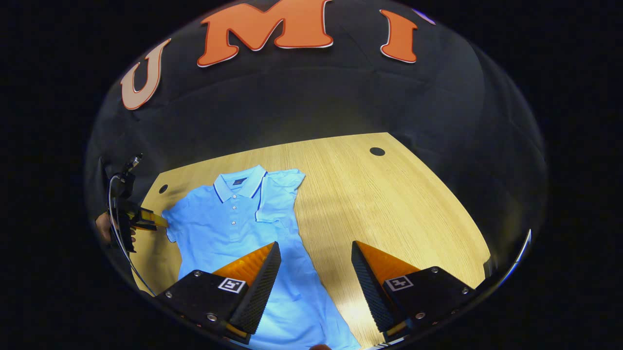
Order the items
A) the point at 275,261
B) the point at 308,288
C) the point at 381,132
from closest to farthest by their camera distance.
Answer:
the point at 275,261
the point at 308,288
the point at 381,132

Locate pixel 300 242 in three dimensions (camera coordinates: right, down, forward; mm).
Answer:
(-21, 131, 259)

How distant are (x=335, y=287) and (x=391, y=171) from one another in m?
0.361

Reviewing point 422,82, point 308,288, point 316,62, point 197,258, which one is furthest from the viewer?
point 422,82

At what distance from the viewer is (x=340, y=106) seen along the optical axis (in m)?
0.444

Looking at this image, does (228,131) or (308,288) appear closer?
(308,288)

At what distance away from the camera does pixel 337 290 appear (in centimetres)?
18.8

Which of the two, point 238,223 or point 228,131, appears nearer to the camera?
point 238,223

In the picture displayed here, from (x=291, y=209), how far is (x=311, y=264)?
5.34 inches

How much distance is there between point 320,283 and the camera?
19.8cm

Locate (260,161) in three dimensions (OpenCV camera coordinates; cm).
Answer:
(-17.0, -6.5, 49.0)

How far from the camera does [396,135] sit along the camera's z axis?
0.595 m

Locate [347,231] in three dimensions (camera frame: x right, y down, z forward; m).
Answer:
(0.068, 0.115, 0.279)

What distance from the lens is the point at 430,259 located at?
19.5 centimetres

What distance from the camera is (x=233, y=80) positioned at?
0.300m

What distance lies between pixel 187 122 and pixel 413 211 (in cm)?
71.1

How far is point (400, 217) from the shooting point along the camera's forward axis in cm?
28.8

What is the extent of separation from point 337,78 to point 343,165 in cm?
29.5

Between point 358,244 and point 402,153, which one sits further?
point 402,153

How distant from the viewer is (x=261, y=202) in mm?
340

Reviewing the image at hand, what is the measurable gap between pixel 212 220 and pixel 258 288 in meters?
0.321

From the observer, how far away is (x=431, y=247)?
0.707 ft

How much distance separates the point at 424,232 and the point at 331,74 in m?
0.501
